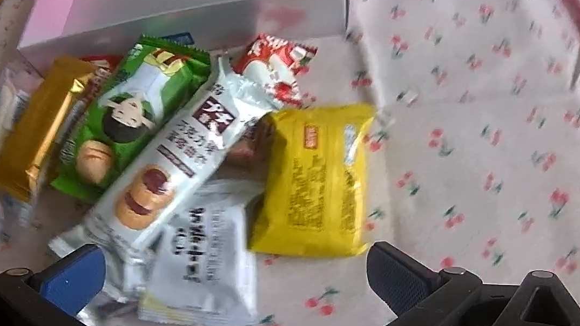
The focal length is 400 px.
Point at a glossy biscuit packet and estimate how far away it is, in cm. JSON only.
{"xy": [312, 211], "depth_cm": 20.0}
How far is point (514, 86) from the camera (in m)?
0.225
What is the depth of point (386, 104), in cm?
24.0
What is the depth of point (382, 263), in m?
0.112
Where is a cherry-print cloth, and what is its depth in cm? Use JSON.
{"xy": [501, 172], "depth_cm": 20.4}
